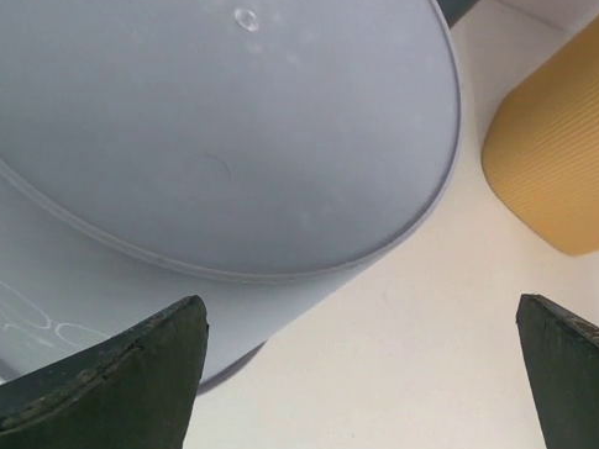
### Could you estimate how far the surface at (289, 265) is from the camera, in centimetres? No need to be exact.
Approx. 16 centimetres.

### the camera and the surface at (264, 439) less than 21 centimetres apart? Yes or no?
No.

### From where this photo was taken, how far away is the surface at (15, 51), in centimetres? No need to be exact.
Approx. 15 centimetres.

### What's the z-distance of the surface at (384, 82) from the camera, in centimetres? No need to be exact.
Approx. 21 centimetres.

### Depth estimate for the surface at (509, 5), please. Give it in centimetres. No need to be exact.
Approx. 74 centimetres.

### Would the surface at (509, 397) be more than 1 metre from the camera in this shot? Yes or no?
No.

